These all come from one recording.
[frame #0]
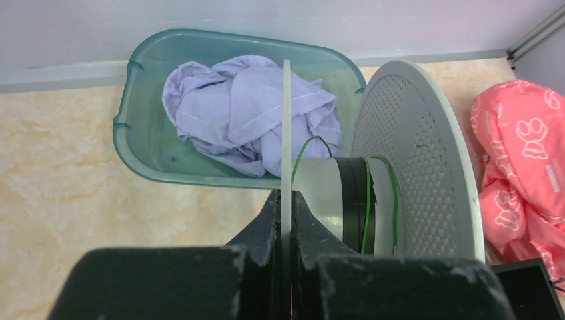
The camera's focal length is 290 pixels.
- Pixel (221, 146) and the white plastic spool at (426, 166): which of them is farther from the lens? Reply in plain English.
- Between pixel (221, 146) and the white plastic spool at (426, 166), the more distant from the lens is pixel (221, 146).
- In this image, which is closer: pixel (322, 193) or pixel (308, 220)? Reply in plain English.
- Of pixel (322, 193) and pixel (308, 220), the lower depth value goes to pixel (308, 220).
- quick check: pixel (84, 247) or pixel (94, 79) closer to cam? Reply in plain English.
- Of pixel (94, 79) and pixel (84, 247), the one nearer the lens is pixel (84, 247).
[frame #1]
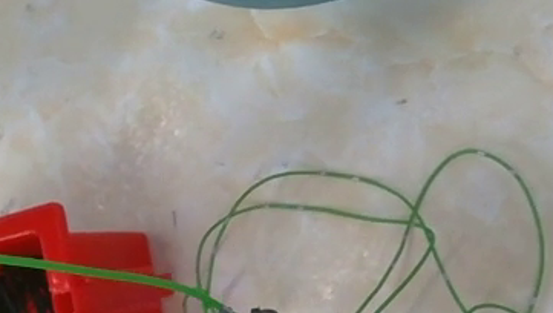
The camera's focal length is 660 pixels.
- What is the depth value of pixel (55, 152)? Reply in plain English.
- Along the camera's viewing axis, pixel (55, 152) is 31.8 cm out.
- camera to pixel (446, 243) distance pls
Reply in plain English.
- From the lens, pixel (446, 243) is about 26.0 cm away.
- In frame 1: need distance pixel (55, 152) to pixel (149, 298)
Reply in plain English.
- The distance of pixel (55, 152) from pixel (149, 298) is about 9.6 cm.
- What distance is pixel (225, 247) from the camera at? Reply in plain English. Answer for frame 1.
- From where the picture was taken, pixel (225, 247) is about 28.8 cm away.
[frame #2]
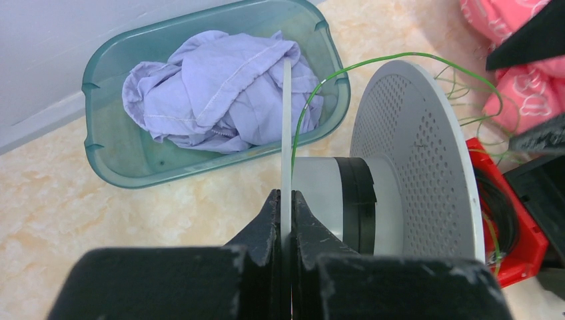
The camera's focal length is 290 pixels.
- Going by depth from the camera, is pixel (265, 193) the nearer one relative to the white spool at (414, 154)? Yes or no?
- no
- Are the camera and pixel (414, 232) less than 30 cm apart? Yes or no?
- yes
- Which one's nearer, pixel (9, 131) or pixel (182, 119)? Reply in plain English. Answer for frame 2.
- Of pixel (9, 131) and pixel (182, 119), the shallower in depth is pixel (182, 119).
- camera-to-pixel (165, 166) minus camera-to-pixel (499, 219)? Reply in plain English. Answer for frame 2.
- The difference in camera distance, pixel (165, 166) minus pixel (499, 219), is 10.5 cm.
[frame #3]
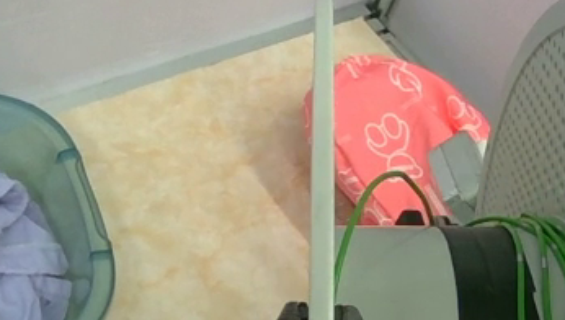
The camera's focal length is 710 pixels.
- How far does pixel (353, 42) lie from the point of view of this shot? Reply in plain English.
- The camera's distance to pixel (353, 42) comes out to 91.1 cm.
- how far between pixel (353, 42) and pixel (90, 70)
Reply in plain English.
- Pixel (353, 42) and pixel (90, 70) are 33.2 cm apart.
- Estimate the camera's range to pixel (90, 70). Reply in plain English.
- From where the picture was taken, pixel (90, 70) is about 76.2 cm away.
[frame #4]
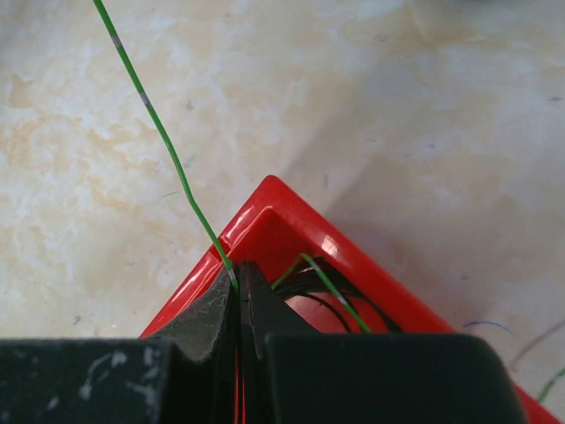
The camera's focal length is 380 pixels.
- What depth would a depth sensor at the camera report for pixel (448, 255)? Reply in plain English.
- Pixel (448, 255) has a depth from the camera of 19.2 cm.
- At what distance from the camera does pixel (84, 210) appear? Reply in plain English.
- From the lens, pixel (84, 210) is about 27.4 cm away.
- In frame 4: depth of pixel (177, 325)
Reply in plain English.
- The camera is separated from pixel (177, 325) by 8.2 cm.
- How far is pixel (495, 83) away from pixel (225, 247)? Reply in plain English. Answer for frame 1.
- A string stretched from pixel (495, 83) to pixel (225, 247) would measure 12.9 cm.
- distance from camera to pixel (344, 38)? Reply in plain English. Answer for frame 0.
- From where the picture was taken, pixel (344, 38) is about 56.4 cm away.
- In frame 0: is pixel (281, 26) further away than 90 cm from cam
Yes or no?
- no
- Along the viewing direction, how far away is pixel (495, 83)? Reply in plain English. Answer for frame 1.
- Seen from the camera, pixel (495, 83) lies at a depth of 26.2 cm.
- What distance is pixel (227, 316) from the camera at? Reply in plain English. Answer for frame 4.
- Relative to the camera, pixel (227, 316) sits at a depth of 8.9 cm.
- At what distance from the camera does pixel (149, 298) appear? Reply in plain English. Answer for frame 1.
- As far as I can tell, pixel (149, 298) is 26.6 cm from the camera.
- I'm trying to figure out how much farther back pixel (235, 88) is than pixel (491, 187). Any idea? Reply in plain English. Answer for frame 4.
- Taking pixel (491, 187) as the reference, pixel (235, 88) is farther away by 5.0 cm.
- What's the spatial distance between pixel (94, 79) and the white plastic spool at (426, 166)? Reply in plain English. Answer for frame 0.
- The distance of pixel (94, 79) from the white plastic spool at (426, 166) is about 54.7 cm.
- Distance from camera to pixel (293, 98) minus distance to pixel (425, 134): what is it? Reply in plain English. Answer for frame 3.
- The front-to-back separation from pixel (425, 134) back to pixel (293, 98) is 17.8 cm.
